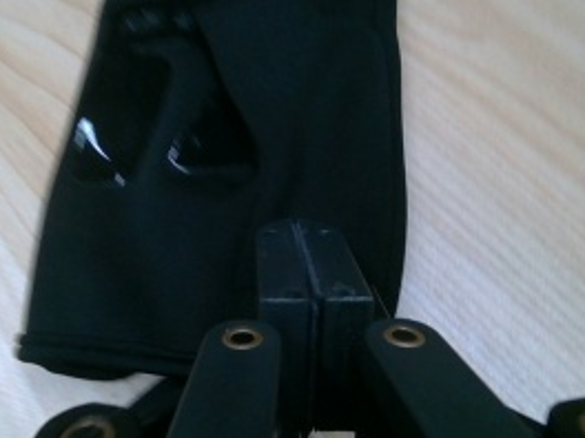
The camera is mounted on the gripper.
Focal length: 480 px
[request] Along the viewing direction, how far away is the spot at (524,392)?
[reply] approx. 12.0 centimetres
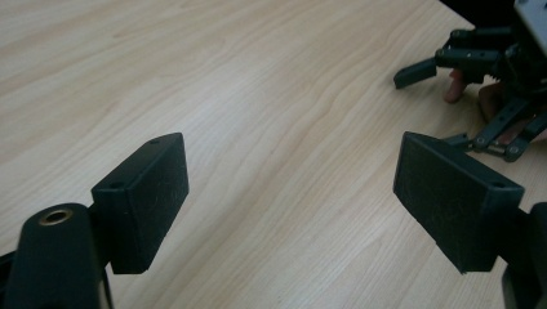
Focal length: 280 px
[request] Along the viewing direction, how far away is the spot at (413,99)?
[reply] approx. 30.1 centimetres
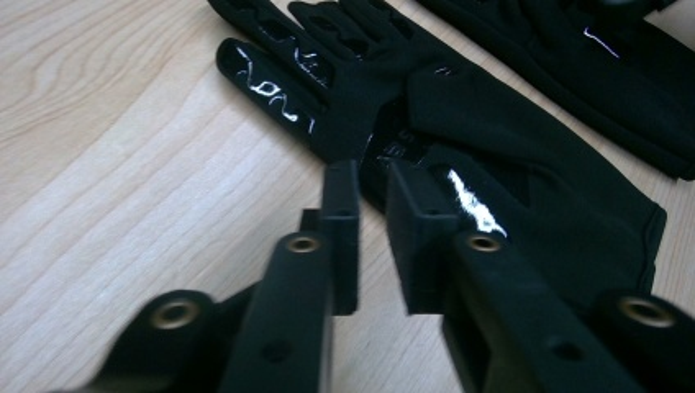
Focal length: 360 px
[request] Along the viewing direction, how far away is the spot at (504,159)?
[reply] approx. 16.0 centimetres
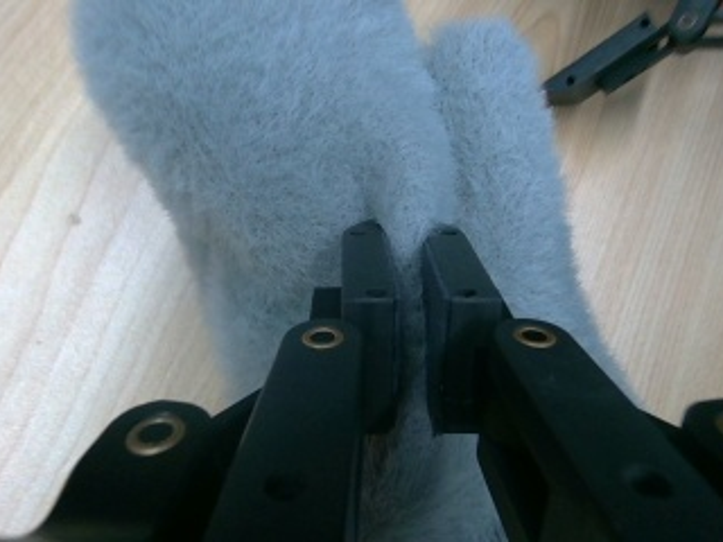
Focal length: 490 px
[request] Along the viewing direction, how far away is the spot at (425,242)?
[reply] approx. 10.4 centimetres
